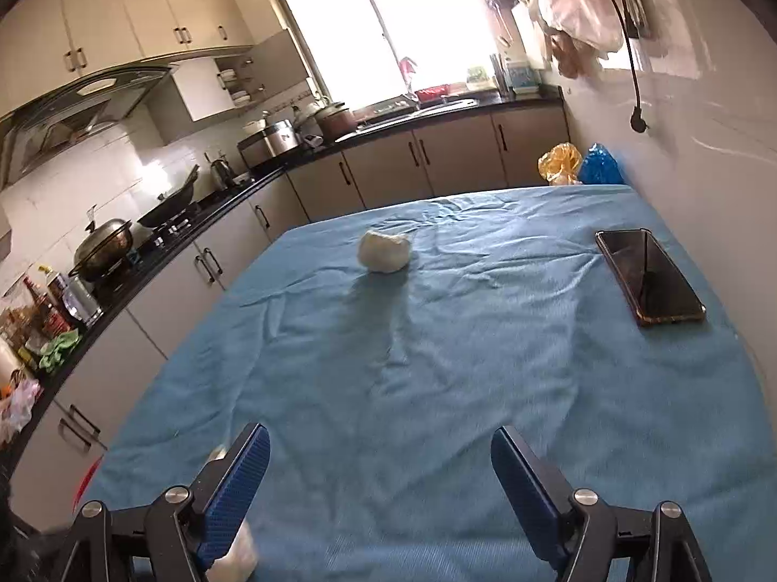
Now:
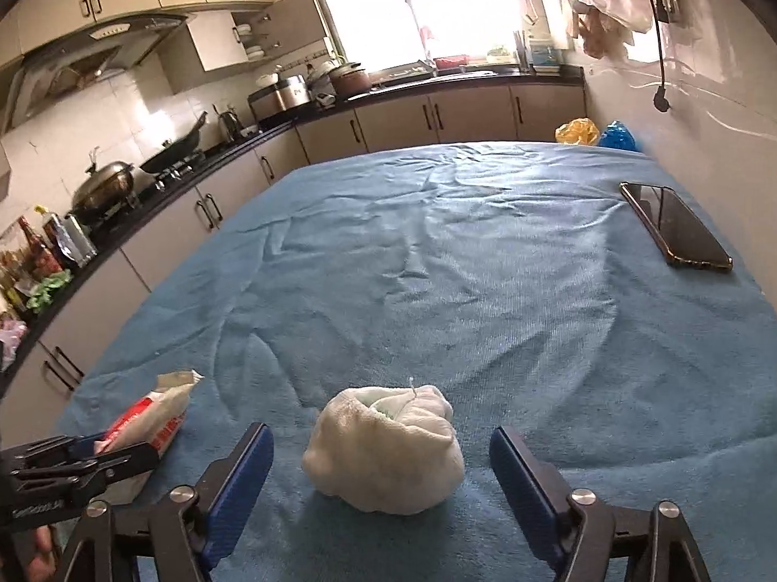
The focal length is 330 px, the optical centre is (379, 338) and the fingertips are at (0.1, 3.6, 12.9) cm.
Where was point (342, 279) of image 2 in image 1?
[334, 367]
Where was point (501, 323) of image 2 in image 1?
[471, 411]
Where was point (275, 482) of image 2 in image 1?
[288, 552]
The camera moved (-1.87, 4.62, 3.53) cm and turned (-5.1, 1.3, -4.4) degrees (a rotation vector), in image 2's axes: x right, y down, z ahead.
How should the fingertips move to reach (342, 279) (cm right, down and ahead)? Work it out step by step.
Match in image 1: (334, 367)
Lens distortion: small
Corrected for the turn = (334, 367) rotated by (5.1, -1.3, 4.4) degrees = (326, 334)
Shift in y = 334 - 279 = 55 px
Pixels from centre = 334 - 338 = -4 px
Depth = (focal length × move down - pixels from centre × move ahead) / shift = (330 × 4.62 - (-4) × 3.53) / 55 = (1524.6 - (-14.12)) / 55 = 1538.72 / 55 = 28.0 cm
Right of the camera ≈ -3.2 cm
Down from the camera ≈ -5.1 cm
Offset = (right, down, depth) - fingertips = (-3.2, -5.1, 28.0) - (0.1, 3.6, 12.9) = (-3.3, -8.7, 15.1) cm
Between the fingers? no
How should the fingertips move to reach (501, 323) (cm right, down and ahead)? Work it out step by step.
Match in image 1: (471, 411)
Lens distortion: too large to triangulate
Depth ≈ 19.5 cm
Right of the camera ≈ 7.6 cm
Down from the camera ≈ -0.9 cm
Offset = (right, down, depth) - fingertips = (7.6, -0.9, 19.5) - (0.1, 3.6, 12.9) = (7.5, -4.5, 6.6) cm
Between the fingers? no
